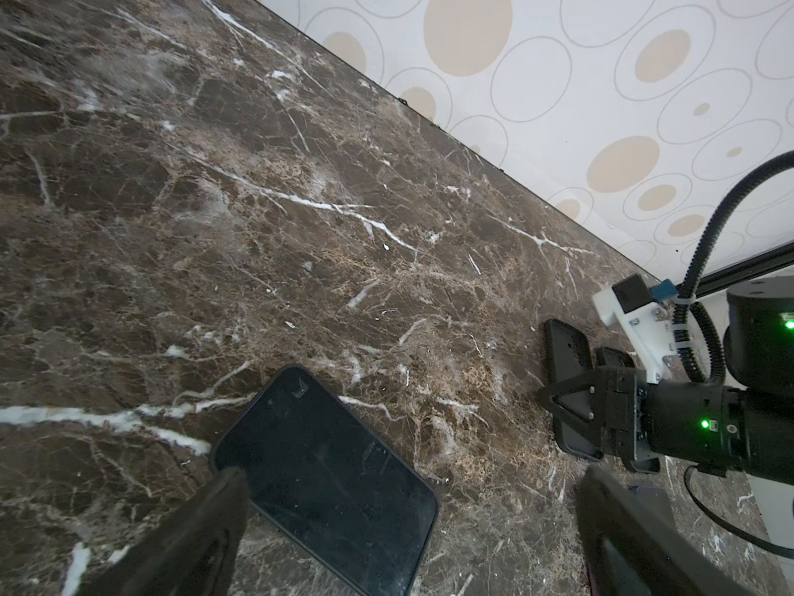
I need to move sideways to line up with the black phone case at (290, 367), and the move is 3 inches left.
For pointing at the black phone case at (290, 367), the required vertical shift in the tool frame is down.
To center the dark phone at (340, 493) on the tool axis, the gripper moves 2 inches left and 4 inches down.
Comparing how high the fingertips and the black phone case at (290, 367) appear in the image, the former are lower.
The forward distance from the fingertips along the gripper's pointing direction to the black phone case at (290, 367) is 5 inches.
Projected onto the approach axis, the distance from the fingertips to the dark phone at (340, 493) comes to 3 inches.
